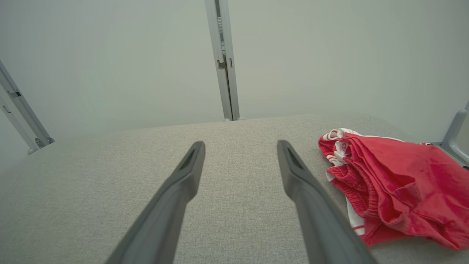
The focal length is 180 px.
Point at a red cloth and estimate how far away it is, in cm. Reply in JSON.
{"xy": [403, 182], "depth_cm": 17.9}
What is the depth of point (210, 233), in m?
0.238
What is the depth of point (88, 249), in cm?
23.7
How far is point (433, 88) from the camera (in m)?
0.703
